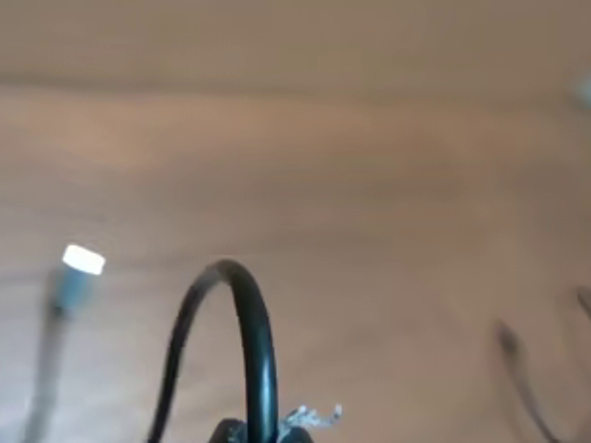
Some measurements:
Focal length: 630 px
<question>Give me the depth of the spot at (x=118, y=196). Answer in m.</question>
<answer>0.487 m</answer>
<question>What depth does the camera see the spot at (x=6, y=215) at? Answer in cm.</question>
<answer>43.5 cm</answer>
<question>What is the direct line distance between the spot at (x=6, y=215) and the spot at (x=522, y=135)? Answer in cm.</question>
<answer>65.6 cm</answer>
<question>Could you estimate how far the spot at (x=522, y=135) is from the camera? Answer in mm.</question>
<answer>838 mm</answer>
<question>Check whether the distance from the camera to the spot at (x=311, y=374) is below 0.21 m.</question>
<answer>No</answer>
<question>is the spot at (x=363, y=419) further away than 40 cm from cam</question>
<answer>Yes</answer>
